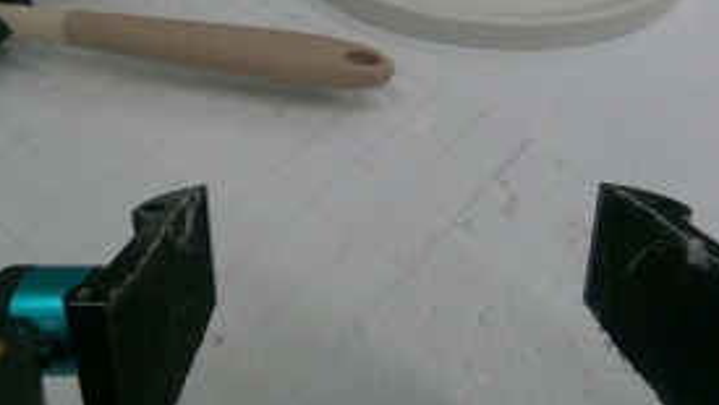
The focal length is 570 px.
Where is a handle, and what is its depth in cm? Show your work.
Location: (262, 53)
Opposite edges: (2, 17), (393, 72)
Size in pixels = sqrt((393 - 2)^2 + (72 - 17)^2) = 395 px
Real size: about 14.9 cm
Distance from the camera = focal length * real size / size in pixels = 570 * 14.9 / 395 = 21.5 cm
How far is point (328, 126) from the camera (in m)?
0.206
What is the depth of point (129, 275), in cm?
7.2
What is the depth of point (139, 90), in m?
0.220
